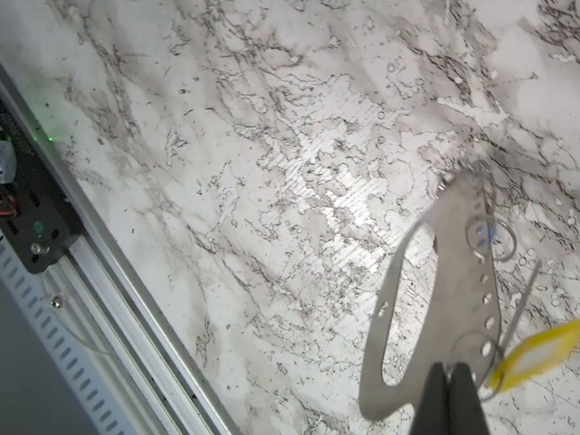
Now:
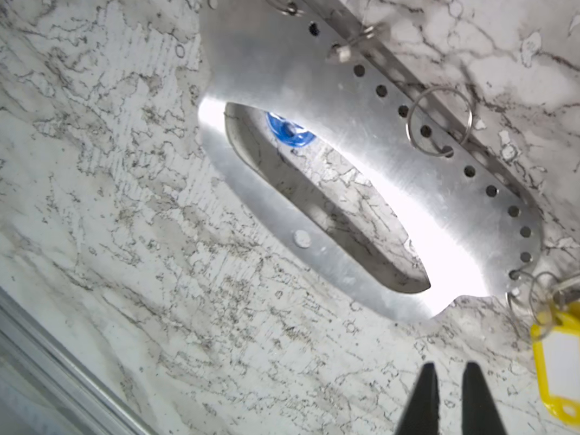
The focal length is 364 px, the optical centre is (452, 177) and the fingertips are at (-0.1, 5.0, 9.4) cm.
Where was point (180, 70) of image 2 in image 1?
[376, 125]
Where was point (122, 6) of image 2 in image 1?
[351, 80]
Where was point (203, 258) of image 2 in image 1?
[335, 246]
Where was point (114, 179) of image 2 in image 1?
[285, 177]
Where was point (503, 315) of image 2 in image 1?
[545, 318]
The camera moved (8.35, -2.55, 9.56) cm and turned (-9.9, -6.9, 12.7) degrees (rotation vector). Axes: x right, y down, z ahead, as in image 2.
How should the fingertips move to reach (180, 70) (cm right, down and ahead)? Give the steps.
Match in image 1: (376, 125)
Lens distortion: small
With the camera's turn undone = (376, 125) rotated by (9.9, 6.9, -12.7) degrees = (402, 74)
Disparity in x = 402 - 180 = 222 px
Pixels from centre = 402 - 452 = -50 px
Depth = (focal length * move right - pixels from centre * move ahead) / disparity = (364 * 8.35 - (-50) * 9.56) / 222 = (3039.4 - (-478)) / 222 = 3517.4 / 222 = 15.8 cm
Right of the camera ~ -11.7 cm
Down from the camera ~ -4.4 cm
From the fingertips = (right, down, depth) - fingertips = (-11.7, -4.4, 15.8) - (-0.1, 5.0, 9.4) = (-11.6, -9.4, 6.4) cm
Would the fingertips close on that exact spot? no
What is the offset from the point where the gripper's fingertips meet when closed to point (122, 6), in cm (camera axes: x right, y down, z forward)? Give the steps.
Match in image 1: (351, 80)
Lens distortion: small
With the camera's turn undone = (351, 80) rotated by (9.9, 6.9, -12.7) degrees = (366, 34)
Disparity in x = 366 - 122 = 244 px
Pixels from centre = 366 - 452 = -86 px
Depth = (focal length * move right - pixels from centre * move ahead) / disparity = (364 * 8.35 - (-86) * 9.56) / 244 = (3039.4 - (-822.16)) / 244 = 3861.56 / 244 = 15.8 cm
Right of the camera ~ -14.3 cm
Down from the camera ~ -7.0 cm
From the fingertips = (right, down, depth) - fingertips = (-14.3, -7.0, 15.8) - (-0.1, 5.0, 9.4) = (-14.2, -12.0, 6.4) cm
Would the fingertips close on that exact spot? no
